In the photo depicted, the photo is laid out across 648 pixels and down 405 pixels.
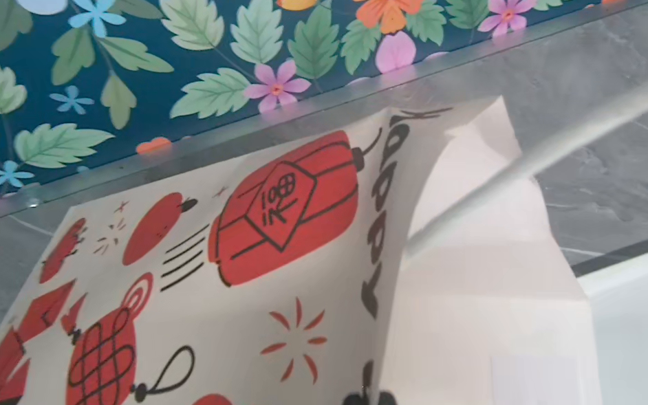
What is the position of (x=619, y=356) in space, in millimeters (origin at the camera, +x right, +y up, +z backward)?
(183, -88, -274)

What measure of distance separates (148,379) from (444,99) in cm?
33.4

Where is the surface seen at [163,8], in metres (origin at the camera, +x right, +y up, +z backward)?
(-0.124, 0.144, -0.369)

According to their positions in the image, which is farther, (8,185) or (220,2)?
(8,185)

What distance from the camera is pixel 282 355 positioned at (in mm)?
126

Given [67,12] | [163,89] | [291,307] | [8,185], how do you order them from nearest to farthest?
[291,307] < [67,12] < [163,89] < [8,185]

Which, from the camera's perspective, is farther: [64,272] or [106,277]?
[64,272]

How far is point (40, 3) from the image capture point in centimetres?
34.7

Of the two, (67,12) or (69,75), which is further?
(69,75)

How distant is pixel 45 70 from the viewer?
387mm

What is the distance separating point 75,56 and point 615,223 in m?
0.433

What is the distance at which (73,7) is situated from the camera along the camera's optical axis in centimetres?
35.4

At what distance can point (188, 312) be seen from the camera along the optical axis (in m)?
0.154

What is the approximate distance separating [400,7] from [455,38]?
0.076 meters

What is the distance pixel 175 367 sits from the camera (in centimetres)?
14.6

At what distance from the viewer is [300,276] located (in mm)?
134

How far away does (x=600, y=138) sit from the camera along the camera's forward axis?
14.02 inches

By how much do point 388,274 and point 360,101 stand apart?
34.3cm

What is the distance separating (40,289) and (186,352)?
127mm

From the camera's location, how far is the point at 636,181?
1.087 ft

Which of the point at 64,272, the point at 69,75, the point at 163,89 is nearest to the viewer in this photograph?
the point at 64,272

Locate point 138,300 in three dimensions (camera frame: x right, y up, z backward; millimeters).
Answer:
(-64, -31, -176)

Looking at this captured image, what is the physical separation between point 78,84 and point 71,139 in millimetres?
59
